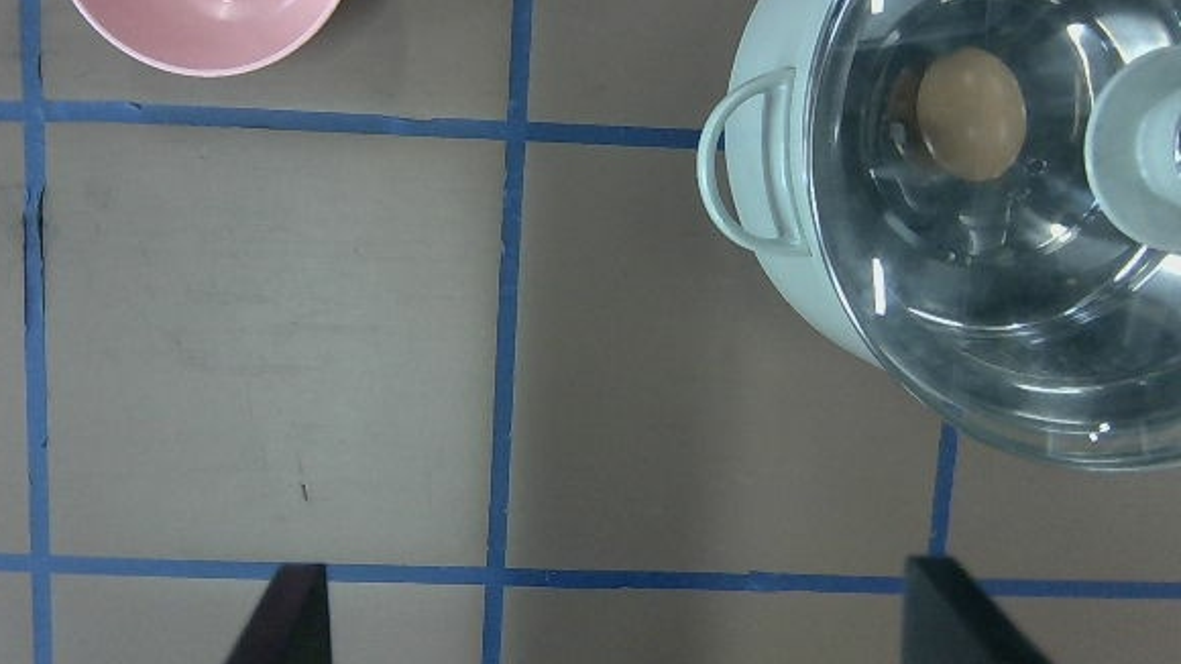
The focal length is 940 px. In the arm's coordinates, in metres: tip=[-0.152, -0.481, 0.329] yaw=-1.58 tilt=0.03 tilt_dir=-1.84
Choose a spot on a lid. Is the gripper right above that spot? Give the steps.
Lid: pixel (1006, 275)
Spot straight below the gripper: (541, 283)
Gap right in the picture ≈ 0.215 m
Gap up in the picture ≈ 0.008 m
Picture right, in the arm's axes = (cos(yaw), sin(yaw)) = (cos(-1.58), sin(-1.58)) = (-0.009, -1.000)
Picture up, in the arm's axes = (-sin(yaw), cos(yaw)) = (1.000, -0.009)
Move = gap right * picture right + gap up * picture up = 0.215 * (-0.009, -1.000) + 0.008 * (1.000, -0.009) = (0.006, -0.215) m
Target = tip + move = (-0.152, -0.481) + (0.006, -0.215) = (-0.146, -0.696) m
Length of the move = sqrt(0.006^2 + (-0.215)^2) = 0.215 m
Lined up (within 0.02 m)? 0.215 >= 0.02, so no
